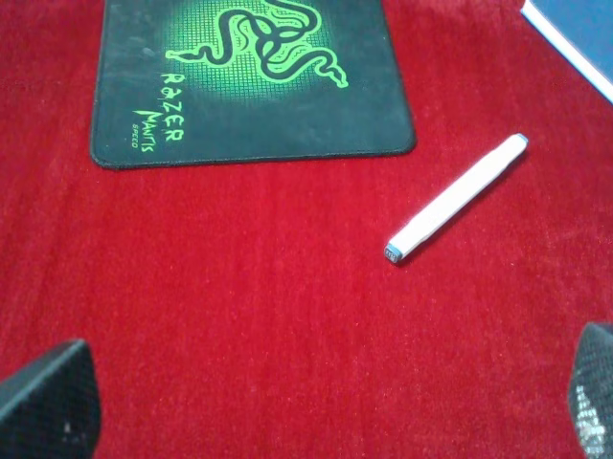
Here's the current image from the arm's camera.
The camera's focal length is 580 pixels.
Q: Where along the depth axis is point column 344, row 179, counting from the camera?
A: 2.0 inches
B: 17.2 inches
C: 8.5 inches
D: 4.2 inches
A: B
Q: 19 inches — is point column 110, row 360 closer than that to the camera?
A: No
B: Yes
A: B
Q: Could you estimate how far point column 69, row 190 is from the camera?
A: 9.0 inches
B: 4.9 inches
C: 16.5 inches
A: C
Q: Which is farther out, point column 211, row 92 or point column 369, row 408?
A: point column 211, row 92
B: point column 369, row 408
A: A
